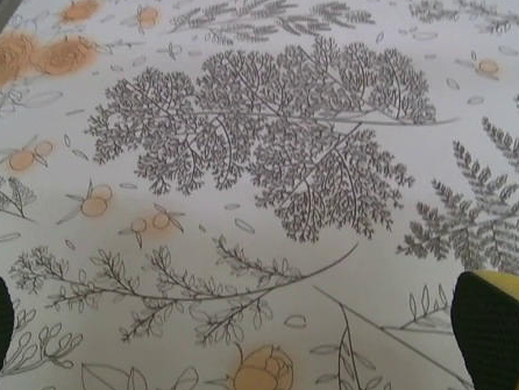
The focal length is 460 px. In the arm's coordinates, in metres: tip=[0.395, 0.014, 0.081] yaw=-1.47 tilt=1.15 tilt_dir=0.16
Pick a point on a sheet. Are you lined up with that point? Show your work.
Sheet: at (281, 100)
Going straight down, the gripper lands at: (256, 366)
Gap right in the image ≈ 0.017 m
Gap up in the image ≈ 0.110 m
Image right, in the arm's axes = (cos(yaw), sin(yaw)) = (cos(-1.47), sin(-1.47)) = (0.101, -0.995)
Image up, in the arm's axes = (-sin(yaw), cos(yaw)) = (0.995, 0.101)
Move = gap right × image right + gap up × image up = 0.017 × (0.101, -0.995) + 0.110 × (0.995, 0.101) = (0.111, -0.006) m
New position = tip + move = (0.395, 0.014) + (0.111, -0.006) = (0.506, 0.008) m
Distance to move = √(0.111² + (-0.006)²) = 0.111 m
Lined up (within 0.02 m)? 0.111 ≥ 0.02, so no
